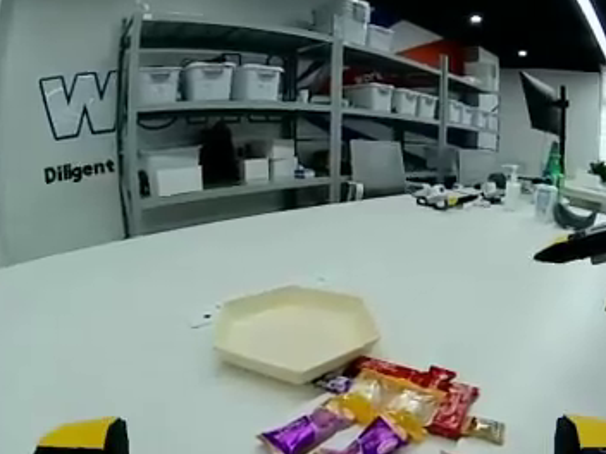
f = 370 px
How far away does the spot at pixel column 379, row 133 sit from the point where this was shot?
Approximately 386.8 cm.

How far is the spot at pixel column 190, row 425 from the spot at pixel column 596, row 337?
Approximately 56.7 cm.

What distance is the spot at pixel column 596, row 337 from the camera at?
Approximately 40.1 cm.

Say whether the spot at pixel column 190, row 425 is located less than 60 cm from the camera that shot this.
Yes.

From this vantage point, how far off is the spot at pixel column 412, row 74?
Approximately 371.9 cm.

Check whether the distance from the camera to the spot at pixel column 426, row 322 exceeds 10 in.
Yes.

